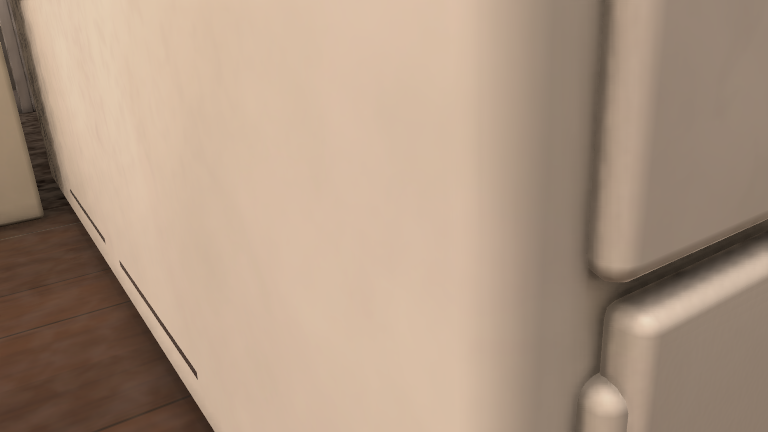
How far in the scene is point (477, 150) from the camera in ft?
0.614

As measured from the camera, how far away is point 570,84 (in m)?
0.185

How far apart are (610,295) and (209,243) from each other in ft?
1.015

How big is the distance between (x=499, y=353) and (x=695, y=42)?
114 mm

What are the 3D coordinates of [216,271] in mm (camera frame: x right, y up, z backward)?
(-122, -40, -457)

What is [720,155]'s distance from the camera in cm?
21.4

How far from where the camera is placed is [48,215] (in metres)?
1.285

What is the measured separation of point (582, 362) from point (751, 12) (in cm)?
13.0

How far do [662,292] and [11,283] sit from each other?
1021 millimetres

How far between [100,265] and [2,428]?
1.358 ft

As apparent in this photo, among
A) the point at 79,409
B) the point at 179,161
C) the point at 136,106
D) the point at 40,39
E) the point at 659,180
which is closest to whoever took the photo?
the point at 659,180

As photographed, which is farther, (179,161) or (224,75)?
(179,161)

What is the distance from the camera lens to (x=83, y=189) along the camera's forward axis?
1.030 meters

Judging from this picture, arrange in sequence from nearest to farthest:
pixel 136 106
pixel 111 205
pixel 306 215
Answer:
pixel 306 215
pixel 136 106
pixel 111 205

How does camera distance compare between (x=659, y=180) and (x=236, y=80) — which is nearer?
(x=659, y=180)

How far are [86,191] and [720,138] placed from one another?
986 millimetres

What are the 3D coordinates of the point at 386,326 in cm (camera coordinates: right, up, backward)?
(0.1, -4.5, -25.6)

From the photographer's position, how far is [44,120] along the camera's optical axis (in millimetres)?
1331

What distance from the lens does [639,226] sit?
199 millimetres

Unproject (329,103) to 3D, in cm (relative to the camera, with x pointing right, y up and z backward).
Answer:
(-2.2, 4.5, -25.3)

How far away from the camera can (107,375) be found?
728 millimetres

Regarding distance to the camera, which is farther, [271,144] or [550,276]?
[271,144]

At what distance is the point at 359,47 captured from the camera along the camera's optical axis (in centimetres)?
22.4
